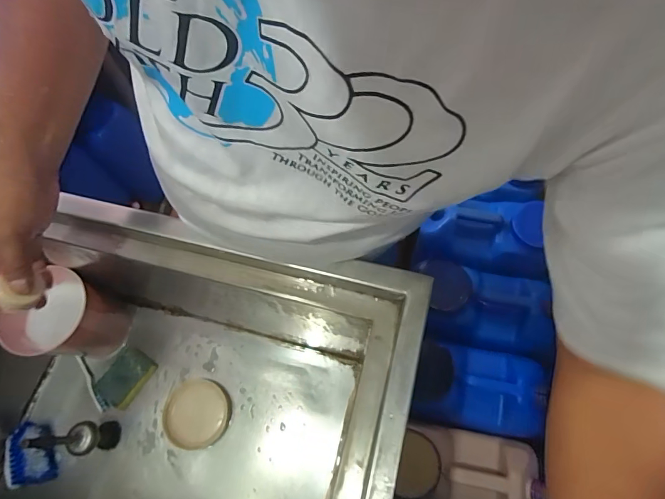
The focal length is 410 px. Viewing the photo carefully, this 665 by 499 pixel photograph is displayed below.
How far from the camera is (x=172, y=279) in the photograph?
869mm

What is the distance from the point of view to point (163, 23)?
23.1cm

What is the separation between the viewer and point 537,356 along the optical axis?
0.895 metres

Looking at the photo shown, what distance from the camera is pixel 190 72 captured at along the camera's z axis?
25.6 centimetres

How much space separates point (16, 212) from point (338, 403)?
0.599m

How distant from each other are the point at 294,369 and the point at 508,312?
1.518 feet

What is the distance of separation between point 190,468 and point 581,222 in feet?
2.544

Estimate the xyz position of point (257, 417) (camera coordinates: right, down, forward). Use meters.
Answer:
(-0.140, 0.316, 0.766)

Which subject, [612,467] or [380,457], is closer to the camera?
[612,467]

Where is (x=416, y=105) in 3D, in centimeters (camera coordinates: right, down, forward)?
(4.4, -7.5, 21.2)

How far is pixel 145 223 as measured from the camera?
1.948 feet

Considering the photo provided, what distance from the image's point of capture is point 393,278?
42.8 centimetres

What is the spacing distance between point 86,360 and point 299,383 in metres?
0.430

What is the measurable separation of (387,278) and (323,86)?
24.8 cm

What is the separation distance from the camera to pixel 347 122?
0.760ft

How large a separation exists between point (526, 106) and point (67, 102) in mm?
397

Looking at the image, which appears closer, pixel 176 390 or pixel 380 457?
pixel 380 457

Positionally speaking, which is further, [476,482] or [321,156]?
[476,482]

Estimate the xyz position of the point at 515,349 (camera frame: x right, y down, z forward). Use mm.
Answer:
(405, 221, 902)

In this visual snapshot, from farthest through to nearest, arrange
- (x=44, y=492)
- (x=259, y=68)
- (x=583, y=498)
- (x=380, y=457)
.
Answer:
1. (x=44, y=492)
2. (x=380, y=457)
3. (x=583, y=498)
4. (x=259, y=68)

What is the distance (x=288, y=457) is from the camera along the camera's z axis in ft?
2.427

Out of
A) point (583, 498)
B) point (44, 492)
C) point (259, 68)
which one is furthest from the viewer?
point (44, 492)

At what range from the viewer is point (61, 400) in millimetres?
779
